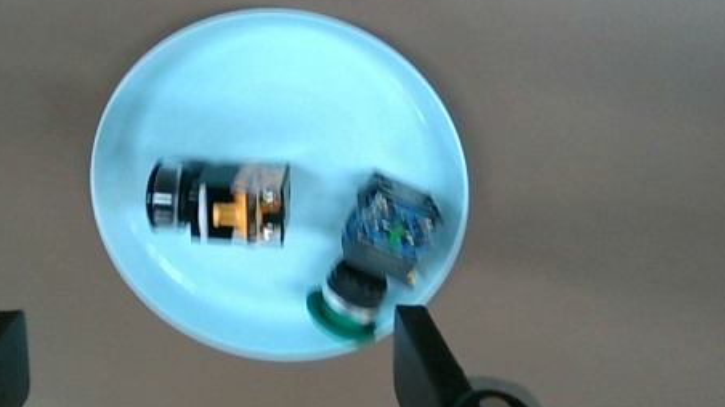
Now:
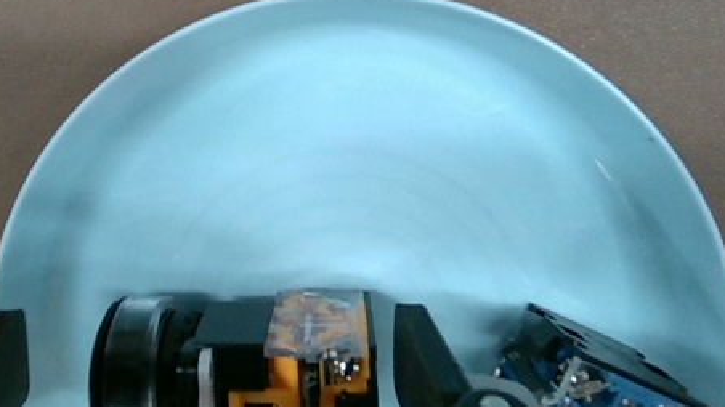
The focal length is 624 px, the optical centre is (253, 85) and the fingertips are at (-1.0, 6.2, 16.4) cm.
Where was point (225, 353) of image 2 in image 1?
[212, 189]
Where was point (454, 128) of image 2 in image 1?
[337, 79]
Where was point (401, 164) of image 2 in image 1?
[309, 97]
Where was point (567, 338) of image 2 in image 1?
[382, 188]
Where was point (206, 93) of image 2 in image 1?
[204, 55]
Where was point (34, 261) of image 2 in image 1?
[114, 141]
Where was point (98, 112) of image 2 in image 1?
[146, 66]
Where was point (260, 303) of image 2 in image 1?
[232, 166]
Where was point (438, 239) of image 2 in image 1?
[327, 136]
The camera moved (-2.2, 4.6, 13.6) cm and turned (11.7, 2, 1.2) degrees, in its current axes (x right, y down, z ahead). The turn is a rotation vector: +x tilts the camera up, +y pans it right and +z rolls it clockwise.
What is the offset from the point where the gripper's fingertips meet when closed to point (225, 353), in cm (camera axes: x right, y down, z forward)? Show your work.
Same point in image 1: (212, 189)
Lens distortion: small, but the point shifts too little to triangulate reliably
Depth by eye: about 14.1 cm
Right of the camera = (x - centre x) * depth / focal length = (225 - 253) * 14.1 / 624 = -0.6 cm
Down from the camera = (y - centre y) * depth / focal length = (353 - 85) * 14.1 / 624 = 6.1 cm
From the fingertips = (right, down, depth) - fingertips = (-0.6, 6.1, 14.1) - (-1.0, 6.2, 16.4) = (0.4, -0.1, -2.3) cm
If I closed now, would that point be between the fingertips? yes
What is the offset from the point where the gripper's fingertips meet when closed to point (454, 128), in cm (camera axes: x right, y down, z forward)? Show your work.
Same point in image 1: (337, 79)
Lens distortion: small
Without the rotation = (337, 79) rotated by (-11.7, -2, -1.2) degrees = (317, 206)
Shift in x = 317 - 454 = -137 px
Pixels from centre = 317 - 253 = 64 px
Depth = (focal length * move right - pixels from centre * move ahead) / shift = (624 * (-2.2) - 64 * 13.6) / (-137) = (-1372.8 - 870.4) / (-137) = -2243.2 / (-137) = 16.4 cm
Right of the camera = (x - centre x) * depth / focal length = (454 - 253) * 16.4 / 624 = 5.3 cm
Down from the camera = (y - centre y) * depth / focal length = (128 - 85) * 16.4 / 624 = 1.1 cm
From the fingertips = (right, down, depth) - fingertips = (5.3, 1.1, 16.4) - (-1.0, 6.2, 16.4) = (6.3, -5.1, 0.0) cm
If I closed now, would that point be between the fingertips? no
